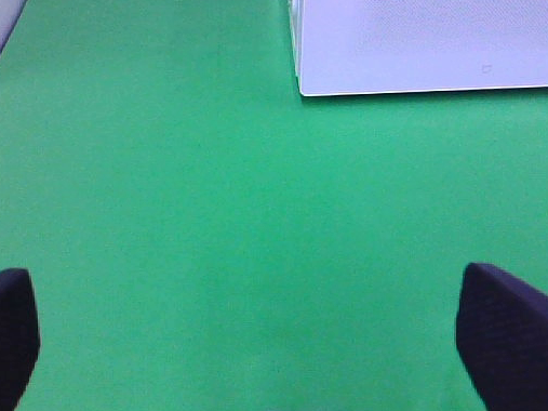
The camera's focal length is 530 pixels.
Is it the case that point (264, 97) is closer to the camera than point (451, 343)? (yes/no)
no
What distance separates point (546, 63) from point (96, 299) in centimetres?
46.5
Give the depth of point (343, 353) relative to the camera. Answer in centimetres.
38.3
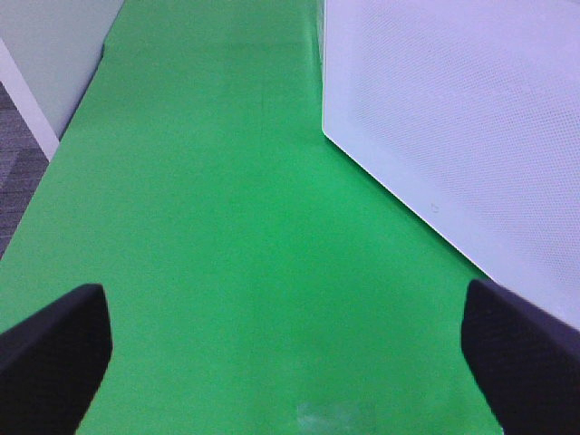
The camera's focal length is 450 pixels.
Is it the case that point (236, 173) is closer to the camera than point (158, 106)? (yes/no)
yes
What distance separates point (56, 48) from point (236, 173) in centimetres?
32.8
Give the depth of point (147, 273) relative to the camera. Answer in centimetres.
44.1
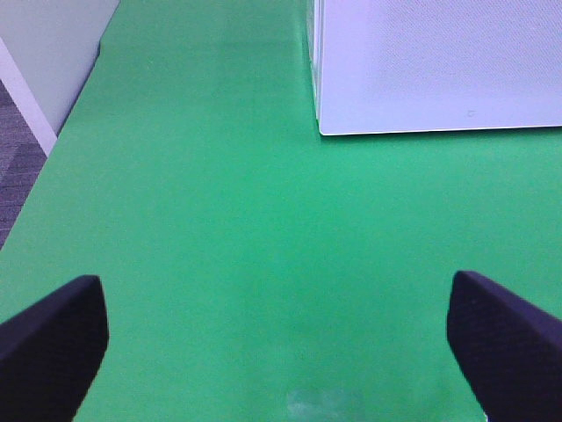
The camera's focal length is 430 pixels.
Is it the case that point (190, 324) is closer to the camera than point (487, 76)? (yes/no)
yes
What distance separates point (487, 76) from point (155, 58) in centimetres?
49.4
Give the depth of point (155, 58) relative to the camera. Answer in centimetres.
70.8
